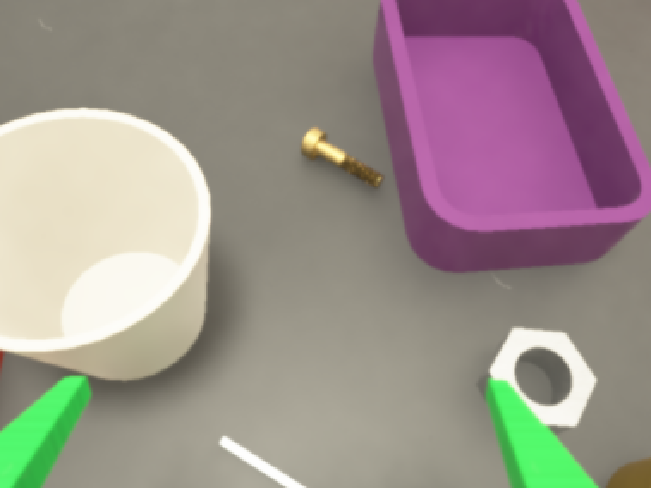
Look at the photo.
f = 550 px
What translation, sideways and vertical only, points the jaws at the driver bit at (280,478) (millimeters)?
Answer: Left: 18 millimeters, down: 101 millimeters.
What distance along the pointing axis separates the jaws from the bolt at (337,158) (millimeters)?
Answer: Around 182 millimeters.
fingers to the cup at (74,243) how far
Give it in millimeters.
Answer: Around 163 millimeters.
